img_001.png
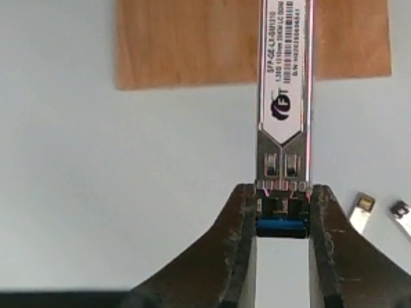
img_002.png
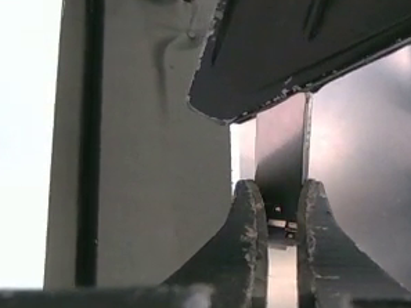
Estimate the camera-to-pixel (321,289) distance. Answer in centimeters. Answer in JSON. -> {"estimate_cm": 7.7}
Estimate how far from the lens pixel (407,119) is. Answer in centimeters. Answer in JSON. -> {"estimate_cm": 66.1}
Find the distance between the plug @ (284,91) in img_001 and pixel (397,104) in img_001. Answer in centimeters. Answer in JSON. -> {"estimate_cm": 31.5}
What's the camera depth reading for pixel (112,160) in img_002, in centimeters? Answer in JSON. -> {"estimate_cm": 41.5}
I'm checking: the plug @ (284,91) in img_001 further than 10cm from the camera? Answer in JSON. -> {"estimate": true}
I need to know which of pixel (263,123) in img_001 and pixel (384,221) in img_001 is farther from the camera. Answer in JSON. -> {"estimate": "pixel (384,221) in img_001"}
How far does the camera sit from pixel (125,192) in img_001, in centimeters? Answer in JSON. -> {"estimate_cm": 46.1}
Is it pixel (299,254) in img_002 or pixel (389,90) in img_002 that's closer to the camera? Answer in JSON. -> {"estimate": "pixel (299,254) in img_002"}
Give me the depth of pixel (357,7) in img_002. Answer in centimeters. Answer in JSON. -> {"estimate_cm": 10.6}
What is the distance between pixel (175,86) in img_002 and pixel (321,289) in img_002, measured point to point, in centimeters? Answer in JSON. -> {"estimate_cm": 38.9}
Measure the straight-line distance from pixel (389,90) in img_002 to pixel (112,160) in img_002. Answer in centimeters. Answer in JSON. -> {"estimate_cm": 38.9}
